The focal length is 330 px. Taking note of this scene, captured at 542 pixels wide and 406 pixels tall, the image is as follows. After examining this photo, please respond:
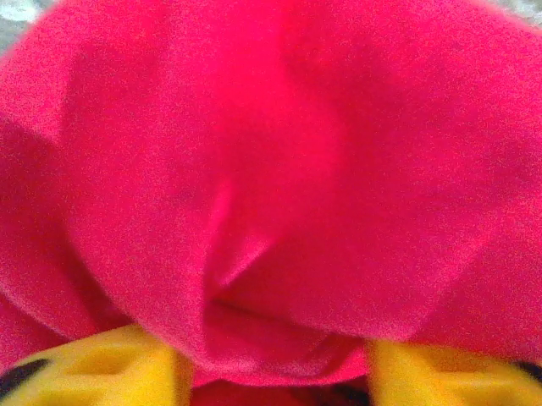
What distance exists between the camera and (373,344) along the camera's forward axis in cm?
8.1

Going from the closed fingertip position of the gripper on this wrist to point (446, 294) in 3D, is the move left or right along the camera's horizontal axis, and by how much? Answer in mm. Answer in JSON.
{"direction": "right", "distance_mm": 32}

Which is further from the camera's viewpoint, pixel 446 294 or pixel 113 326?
pixel 113 326

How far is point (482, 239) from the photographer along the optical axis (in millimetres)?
66

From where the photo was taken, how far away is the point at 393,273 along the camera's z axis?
0.069m

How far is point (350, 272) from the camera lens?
73 mm

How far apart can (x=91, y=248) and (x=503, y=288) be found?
88 millimetres

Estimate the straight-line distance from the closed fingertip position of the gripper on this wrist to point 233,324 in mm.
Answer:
19

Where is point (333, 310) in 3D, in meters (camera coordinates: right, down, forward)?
(0.013, 0.024, 0.073)

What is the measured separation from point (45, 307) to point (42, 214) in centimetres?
2.4

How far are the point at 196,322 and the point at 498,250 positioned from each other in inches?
2.48

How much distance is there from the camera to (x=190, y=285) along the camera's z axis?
71mm

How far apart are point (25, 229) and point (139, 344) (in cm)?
4.3

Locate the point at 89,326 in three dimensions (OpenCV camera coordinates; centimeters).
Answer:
(-5.0, 3.3, 8.8)

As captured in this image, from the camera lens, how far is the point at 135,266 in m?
0.074

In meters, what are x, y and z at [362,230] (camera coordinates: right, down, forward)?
(0.020, 0.006, 0.075)

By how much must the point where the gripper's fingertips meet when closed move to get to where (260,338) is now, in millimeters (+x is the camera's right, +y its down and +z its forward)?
(-5, -3, -14)

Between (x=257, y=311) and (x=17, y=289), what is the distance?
0.197 ft

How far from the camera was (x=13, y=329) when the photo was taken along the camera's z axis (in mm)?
95

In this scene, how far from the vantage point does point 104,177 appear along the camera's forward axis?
0.081 metres

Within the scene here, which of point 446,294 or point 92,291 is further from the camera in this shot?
point 92,291

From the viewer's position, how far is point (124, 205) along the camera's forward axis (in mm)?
77
